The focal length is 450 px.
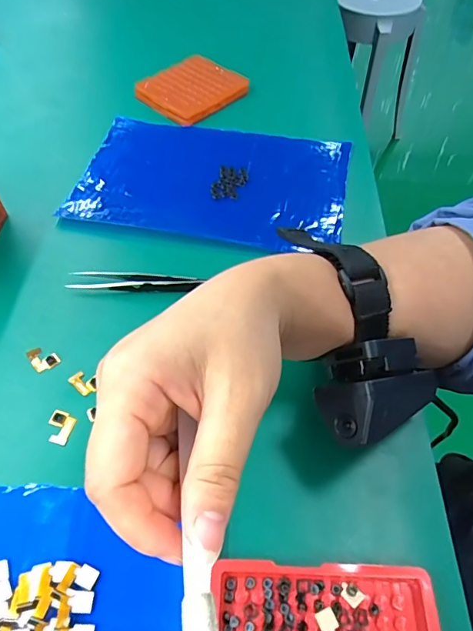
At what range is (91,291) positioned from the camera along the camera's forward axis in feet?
1.016

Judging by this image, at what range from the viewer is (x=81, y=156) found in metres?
0.413

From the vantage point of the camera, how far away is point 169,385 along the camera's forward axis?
0.156 m

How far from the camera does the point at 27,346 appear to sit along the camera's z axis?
0.284m

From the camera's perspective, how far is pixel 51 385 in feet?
0.878

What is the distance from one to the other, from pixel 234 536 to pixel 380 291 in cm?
14.4

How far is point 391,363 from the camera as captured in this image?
21.4cm

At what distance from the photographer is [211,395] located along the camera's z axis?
0.158 meters

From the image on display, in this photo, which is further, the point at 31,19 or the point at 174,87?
the point at 31,19

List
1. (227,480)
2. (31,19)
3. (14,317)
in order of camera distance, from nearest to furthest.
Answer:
1. (227,480)
2. (14,317)
3. (31,19)

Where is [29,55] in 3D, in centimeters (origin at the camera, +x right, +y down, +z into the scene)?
(-23.6, -29.6, 50.9)

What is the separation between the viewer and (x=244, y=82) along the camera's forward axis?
1.483 feet

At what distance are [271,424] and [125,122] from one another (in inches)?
12.69

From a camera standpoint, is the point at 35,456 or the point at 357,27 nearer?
the point at 35,456

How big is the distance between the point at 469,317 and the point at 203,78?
0.356 meters

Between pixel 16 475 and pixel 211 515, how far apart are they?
0.475 ft

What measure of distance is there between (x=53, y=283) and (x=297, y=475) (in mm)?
211

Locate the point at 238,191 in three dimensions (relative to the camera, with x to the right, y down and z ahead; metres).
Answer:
(0.001, -0.103, 0.375)

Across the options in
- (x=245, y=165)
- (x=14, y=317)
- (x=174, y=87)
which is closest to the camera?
(x=14, y=317)

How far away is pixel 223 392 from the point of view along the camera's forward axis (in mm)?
157

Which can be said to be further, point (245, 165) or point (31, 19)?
point (31, 19)

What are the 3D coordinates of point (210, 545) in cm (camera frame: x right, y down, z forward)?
(-0.8, 7.3, 14.0)

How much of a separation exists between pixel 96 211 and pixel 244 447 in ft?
0.869
